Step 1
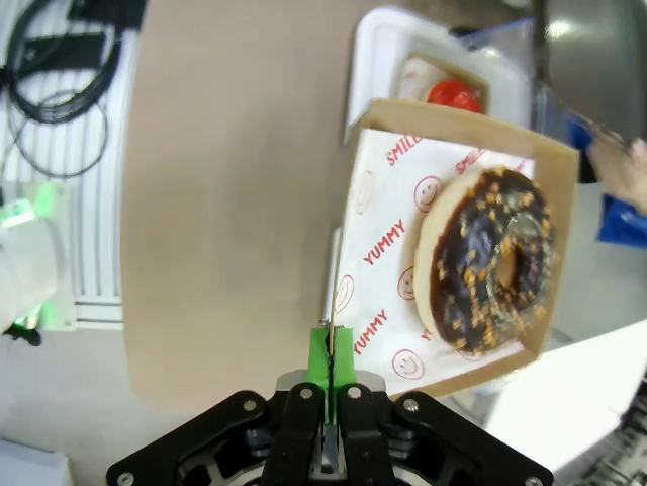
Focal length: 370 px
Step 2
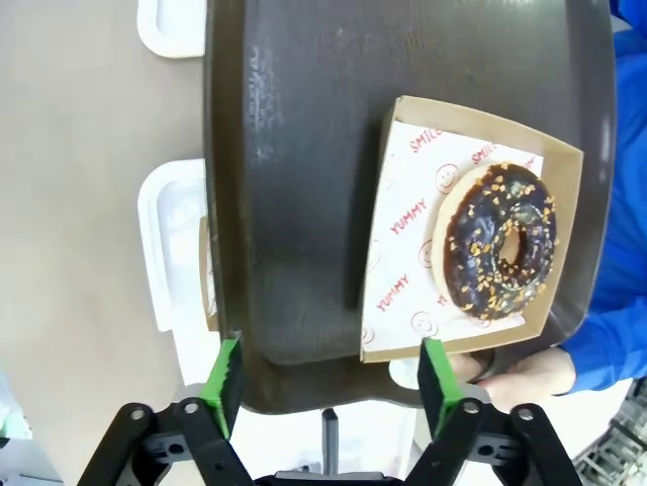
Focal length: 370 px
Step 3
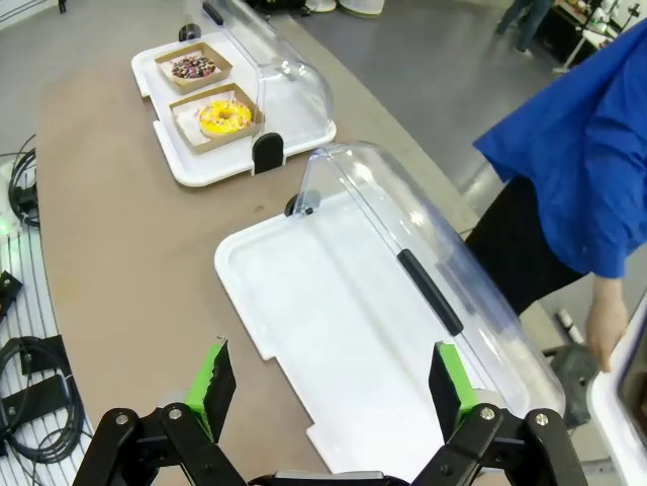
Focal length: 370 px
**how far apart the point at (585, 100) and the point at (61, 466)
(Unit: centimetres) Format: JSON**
{"estimate_cm": 101.5}

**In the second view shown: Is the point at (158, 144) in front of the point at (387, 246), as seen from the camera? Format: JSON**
{"estimate": false}

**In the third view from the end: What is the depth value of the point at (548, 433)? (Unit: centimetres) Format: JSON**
{"estimate_cm": 86.1}

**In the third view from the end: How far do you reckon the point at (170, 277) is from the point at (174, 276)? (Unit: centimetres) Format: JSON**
{"estimate_cm": 0.5}

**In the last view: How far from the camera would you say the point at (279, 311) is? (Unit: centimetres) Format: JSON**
{"estimate_cm": 49.0}

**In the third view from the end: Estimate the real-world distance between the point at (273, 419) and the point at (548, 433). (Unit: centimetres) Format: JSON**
{"estimate_cm": 114.9}

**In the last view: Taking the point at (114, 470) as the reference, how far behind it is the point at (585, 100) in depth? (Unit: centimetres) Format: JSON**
{"estimate_cm": 33.2}

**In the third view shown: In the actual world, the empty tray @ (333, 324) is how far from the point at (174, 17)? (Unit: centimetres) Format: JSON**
{"estimate_cm": 300.8}

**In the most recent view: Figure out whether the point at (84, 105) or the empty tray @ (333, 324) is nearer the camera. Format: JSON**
{"estimate": "empty tray @ (333, 324)"}

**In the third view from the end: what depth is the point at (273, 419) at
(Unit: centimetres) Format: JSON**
{"estimate_cm": 9.7}

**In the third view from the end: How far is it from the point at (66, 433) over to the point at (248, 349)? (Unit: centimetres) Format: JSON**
{"estimate_cm": 145.6}

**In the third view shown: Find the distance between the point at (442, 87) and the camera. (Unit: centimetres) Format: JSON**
{"estimate_cm": 236.8}

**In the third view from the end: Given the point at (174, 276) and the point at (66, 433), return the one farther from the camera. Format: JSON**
{"estimate": "point at (66, 433)"}

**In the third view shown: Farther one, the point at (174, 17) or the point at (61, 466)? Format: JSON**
{"estimate": "point at (174, 17)"}

